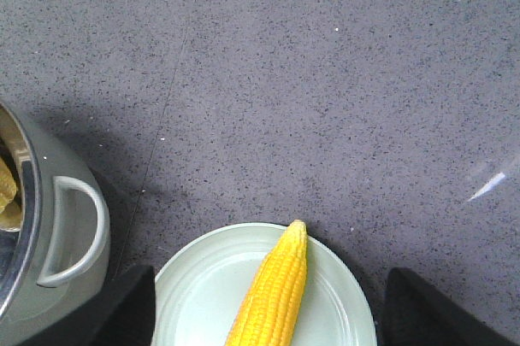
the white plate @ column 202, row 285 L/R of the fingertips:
Left
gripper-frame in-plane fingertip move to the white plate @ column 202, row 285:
Left by 2.4 in, down by 5.6 in
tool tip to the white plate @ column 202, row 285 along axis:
8.6 in
